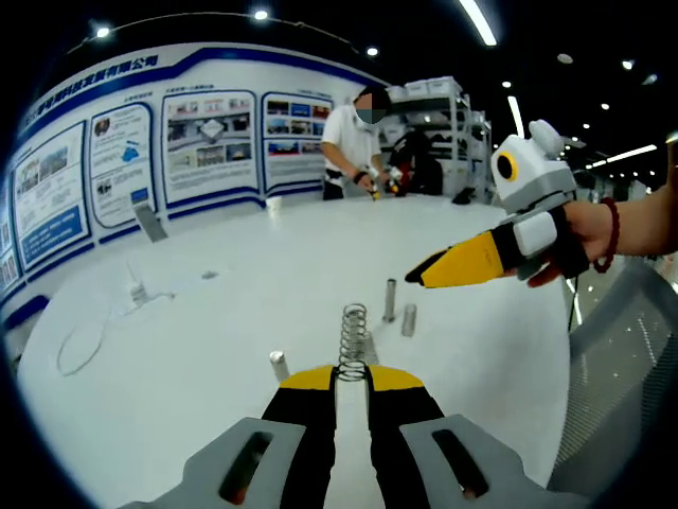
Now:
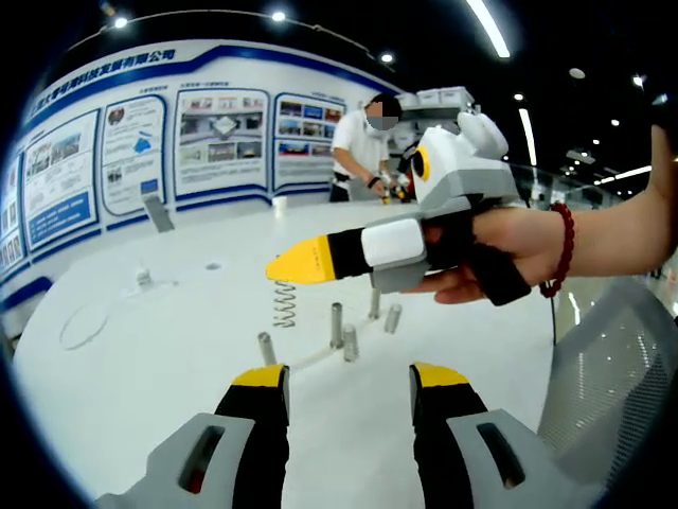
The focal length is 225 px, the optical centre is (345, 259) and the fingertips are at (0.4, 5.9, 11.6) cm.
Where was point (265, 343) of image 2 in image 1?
[279, 363]
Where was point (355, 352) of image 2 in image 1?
[374, 359]
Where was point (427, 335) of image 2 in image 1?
[446, 336]
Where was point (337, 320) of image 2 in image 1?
[348, 326]
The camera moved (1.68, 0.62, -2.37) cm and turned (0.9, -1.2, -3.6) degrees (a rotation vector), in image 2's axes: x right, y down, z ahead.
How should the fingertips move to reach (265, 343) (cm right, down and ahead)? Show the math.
In image 1: (279, 363)
Lens distortion: too large to triangulate
Depth: about 17.8 cm
Right of the camera: about -6.9 cm
Down from the camera: about 7.2 cm
Offset = (right, down, depth) - fingertips = (-6.9, 7.2, 17.8) - (0.4, 5.9, 11.6) = (-7.3, 1.3, 6.2) cm
If I closed now, would that point be between the fingertips? no
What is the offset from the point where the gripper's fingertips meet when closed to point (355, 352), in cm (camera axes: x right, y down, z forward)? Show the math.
In image 1: (374, 359)
Lens distortion: too large to triangulate
Depth: about 23.9 cm
Right of the camera: about 1.1 cm
Down from the camera: about 10.5 cm
Offset = (right, down, depth) - fingertips = (1.1, 10.5, 23.9) - (0.4, 5.9, 11.6) = (0.7, 4.6, 12.3) cm
If I closed now, would that point be between the fingertips? no
